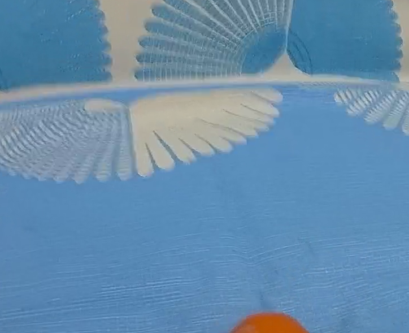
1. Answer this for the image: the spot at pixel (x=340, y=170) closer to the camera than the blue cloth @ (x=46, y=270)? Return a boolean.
False
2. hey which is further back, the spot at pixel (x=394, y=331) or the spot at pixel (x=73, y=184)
The spot at pixel (x=73, y=184)
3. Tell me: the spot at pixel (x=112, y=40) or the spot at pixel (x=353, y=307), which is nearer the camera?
The spot at pixel (x=353, y=307)
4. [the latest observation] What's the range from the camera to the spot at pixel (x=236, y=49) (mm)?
393 millimeters
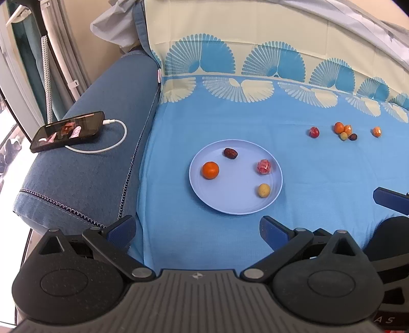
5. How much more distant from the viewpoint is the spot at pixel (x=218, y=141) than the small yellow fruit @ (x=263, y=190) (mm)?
88 millimeters
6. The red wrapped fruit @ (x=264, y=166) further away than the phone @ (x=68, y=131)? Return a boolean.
True
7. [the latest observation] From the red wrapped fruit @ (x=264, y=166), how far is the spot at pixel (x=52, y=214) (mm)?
397 millimeters
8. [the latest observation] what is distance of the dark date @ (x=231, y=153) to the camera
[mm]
428 millimeters
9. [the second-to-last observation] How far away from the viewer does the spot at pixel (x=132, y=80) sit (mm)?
390 millimeters
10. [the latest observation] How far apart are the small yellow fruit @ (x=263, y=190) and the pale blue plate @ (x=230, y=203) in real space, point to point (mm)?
70 millimeters
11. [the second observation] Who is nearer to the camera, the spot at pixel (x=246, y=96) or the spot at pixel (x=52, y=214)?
The spot at pixel (x=52, y=214)
